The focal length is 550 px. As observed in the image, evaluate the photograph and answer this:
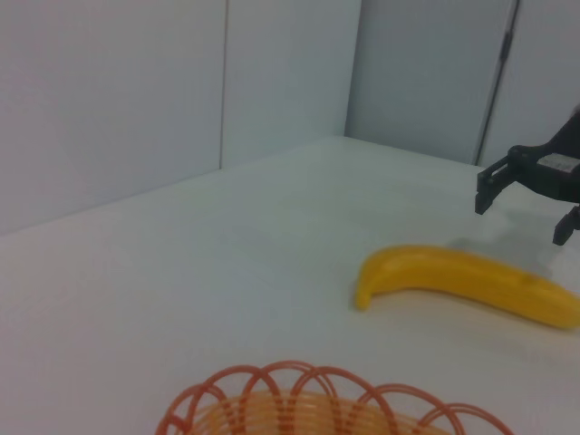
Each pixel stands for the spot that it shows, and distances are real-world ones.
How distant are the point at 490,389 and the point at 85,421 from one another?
27.7cm

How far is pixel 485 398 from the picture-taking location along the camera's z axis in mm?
392

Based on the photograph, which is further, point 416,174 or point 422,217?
point 416,174

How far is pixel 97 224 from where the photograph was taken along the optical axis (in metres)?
0.601

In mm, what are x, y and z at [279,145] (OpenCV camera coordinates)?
(-8, -127, 941)

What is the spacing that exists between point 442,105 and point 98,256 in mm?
729

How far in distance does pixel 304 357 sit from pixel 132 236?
0.842ft

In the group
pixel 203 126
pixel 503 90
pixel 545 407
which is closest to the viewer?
pixel 545 407

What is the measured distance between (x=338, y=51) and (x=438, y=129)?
0.779ft

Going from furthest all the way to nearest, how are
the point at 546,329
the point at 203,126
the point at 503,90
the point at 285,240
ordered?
the point at 503,90
the point at 203,126
the point at 285,240
the point at 546,329

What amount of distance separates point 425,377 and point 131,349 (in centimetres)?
21.6

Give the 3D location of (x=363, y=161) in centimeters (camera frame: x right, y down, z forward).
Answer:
(13.6, -10.0, 94.3)

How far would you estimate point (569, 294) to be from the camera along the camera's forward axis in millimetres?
485

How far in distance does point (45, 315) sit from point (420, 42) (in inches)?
32.82

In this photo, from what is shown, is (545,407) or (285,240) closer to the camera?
(545,407)

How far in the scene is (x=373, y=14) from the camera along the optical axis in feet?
3.462

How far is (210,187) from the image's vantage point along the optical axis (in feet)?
2.454

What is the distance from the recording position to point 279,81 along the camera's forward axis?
0.886 metres

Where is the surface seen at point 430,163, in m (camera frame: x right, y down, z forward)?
(0.256, -0.099, 0.971)

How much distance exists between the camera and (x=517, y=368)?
0.430 metres

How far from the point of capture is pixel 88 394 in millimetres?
360

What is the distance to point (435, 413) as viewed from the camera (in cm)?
36.2
